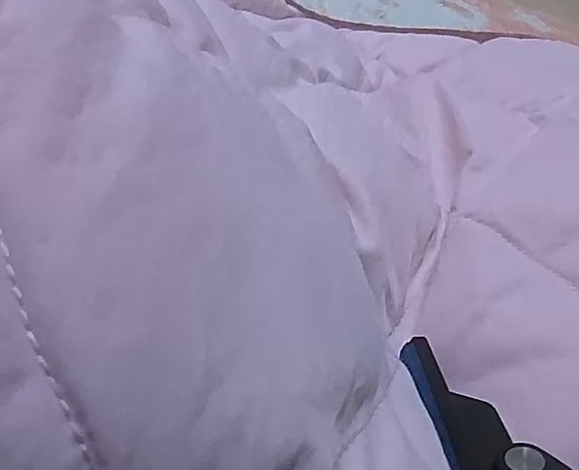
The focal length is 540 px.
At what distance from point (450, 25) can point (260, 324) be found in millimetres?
559

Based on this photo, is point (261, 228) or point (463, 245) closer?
point (261, 228)

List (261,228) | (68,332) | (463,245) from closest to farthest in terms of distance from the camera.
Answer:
(68,332) < (261,228) < (463,245)

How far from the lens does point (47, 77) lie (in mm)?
63

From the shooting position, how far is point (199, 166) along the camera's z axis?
0.071m

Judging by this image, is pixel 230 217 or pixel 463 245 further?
pixel 463 245

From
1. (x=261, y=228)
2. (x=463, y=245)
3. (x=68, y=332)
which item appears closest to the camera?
(x=68, y=332)

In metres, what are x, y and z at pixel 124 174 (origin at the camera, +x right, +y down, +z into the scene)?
(-0.020, -0.007, 0.063)

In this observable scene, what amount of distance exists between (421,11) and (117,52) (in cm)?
55.0

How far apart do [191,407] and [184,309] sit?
1.1 centimetres

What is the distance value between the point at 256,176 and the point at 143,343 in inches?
1.29

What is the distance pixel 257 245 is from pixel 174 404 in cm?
2.5

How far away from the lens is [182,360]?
0.188 feet

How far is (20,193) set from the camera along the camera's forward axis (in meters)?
0.054

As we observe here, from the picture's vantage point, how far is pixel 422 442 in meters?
0.076

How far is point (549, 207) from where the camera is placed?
0.530 ft

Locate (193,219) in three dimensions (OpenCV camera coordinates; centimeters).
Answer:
(-1.2, -0.2, 6.6)

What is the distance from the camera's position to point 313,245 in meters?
0.082

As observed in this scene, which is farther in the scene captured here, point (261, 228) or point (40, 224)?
point (261, 228)

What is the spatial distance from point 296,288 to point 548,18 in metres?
0.780

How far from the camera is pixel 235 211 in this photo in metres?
0.072

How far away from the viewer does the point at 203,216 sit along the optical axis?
0.222 ft

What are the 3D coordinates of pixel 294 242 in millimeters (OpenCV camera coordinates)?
(1, 1, 79)
